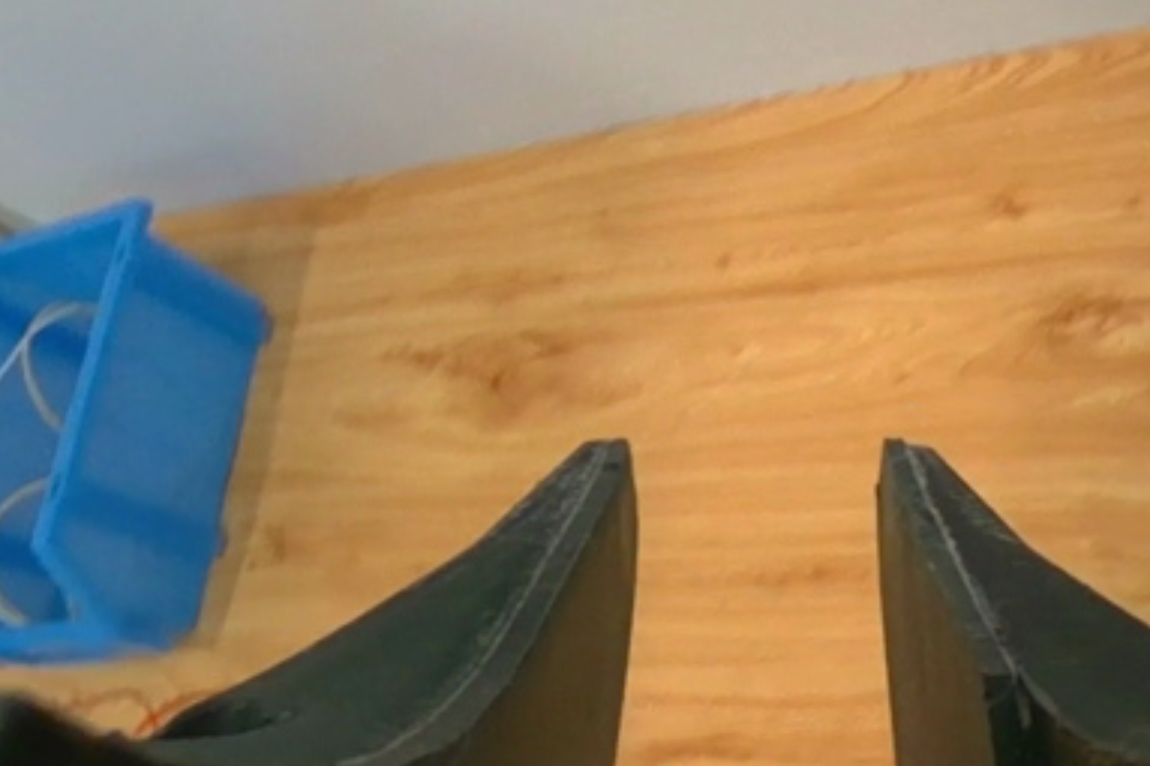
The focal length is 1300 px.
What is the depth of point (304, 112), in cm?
76.6
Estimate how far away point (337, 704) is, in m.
0.075
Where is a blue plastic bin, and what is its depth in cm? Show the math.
Position in the image: (91, 494)
Endpoints: (8, 660), (149, 226)
Span in the image = √((149 − 8)² + (660 − 226)²) = 456 px
Actual span ≈ 25.1 cm
Depth = focal length × actual span / span in the image = 1300 × 25.1 / 456 = 71.6 cm
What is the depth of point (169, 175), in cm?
86.0
